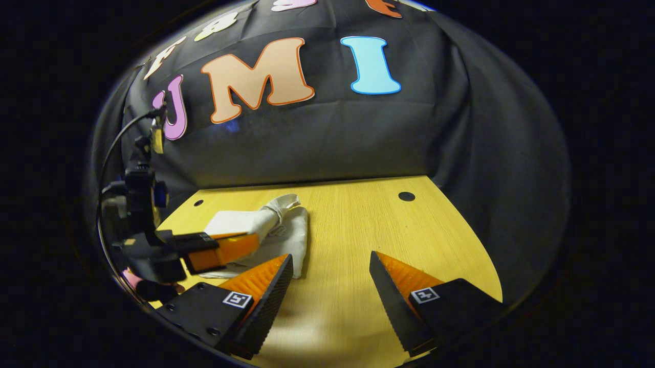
Q1. The trousers at (286, 234) is how far from the camera (centimetres)?
A1. About 35.3 centimetres

Q2. Looking at this photo, what's the depth of pixel (331, 156) (centimetres)?
A2. About 54.1 centimetres

Q3. Pixel (301, 227) to the trousers at (286, 234), how far (centimetres)?
A3. About 4.3 centimetres

Q4. Of pixel (301, 227) and pixel (464, 159), which has the smaller depth?
A4. Pixel (301, 227)

Q5. Work out how far pixel (331, 156) is from pixel (305, 193). (in centimetres)
A5. About 17.4 centimetres

Q6. I want to know how far pixel (305, 193) is from the camera. (in centimetres)
A6. About 57.6 centimetres

Q7. What's the camera depth reading for pixel (348, 193) (centimetres)?
A7. About 54.8 centimetres

